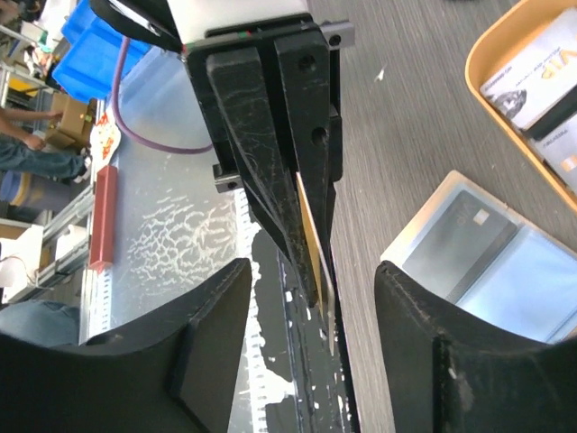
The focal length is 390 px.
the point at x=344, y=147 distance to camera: 16.7 in.
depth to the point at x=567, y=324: 9.7 in.
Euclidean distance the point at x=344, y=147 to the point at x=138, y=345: 14.8 in.
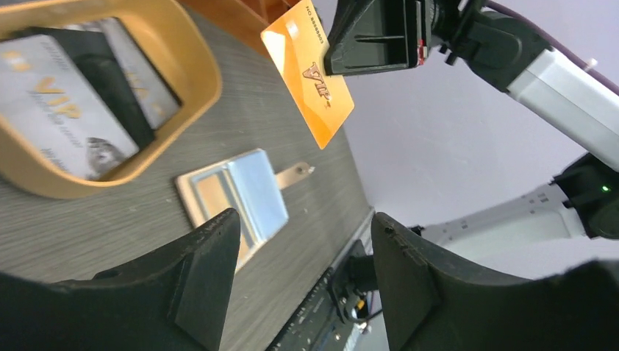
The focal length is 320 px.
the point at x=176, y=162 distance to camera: 11.1 in.
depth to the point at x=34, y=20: 7.2 in.
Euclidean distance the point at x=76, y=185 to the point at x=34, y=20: 4.1 in.
